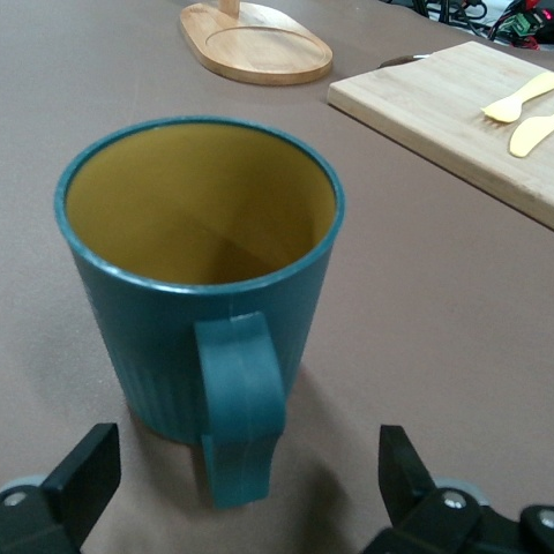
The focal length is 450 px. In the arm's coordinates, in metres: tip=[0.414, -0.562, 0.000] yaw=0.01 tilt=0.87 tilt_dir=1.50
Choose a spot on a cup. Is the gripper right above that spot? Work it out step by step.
Cup: pixel (200, 222)
Going straight down, the gripper lands at: (249, 451)
Gap right in the picture: about -0.024 m
Gap up in the picture: about 0.072 m
Picture right, in the arm's axes = (cos(yaw), sin(yaw)) = (cos(0.01), sin(0.01)) = (1.000, 0.010)
Picture up, in the arm's axes = (-sin(yaw), cos(yaw)) = (-0.010, 1.000)
Move = gap right * picture right + gap up * picture up = -0.024 * (1.000, 0.010) + 0.072 * (-0.010, 1.000) = (-0.025, 0.072) m
Target = tip + move = (0.414, -0.562) + (-0.025, 0.072) = (0.389, -0.490) m
Length of the move = sqrt((-0.025)^2 + 0.072^2) = 0.076 m
Lined up (within 0.02 m)? 0.076 >= 0.02, so no
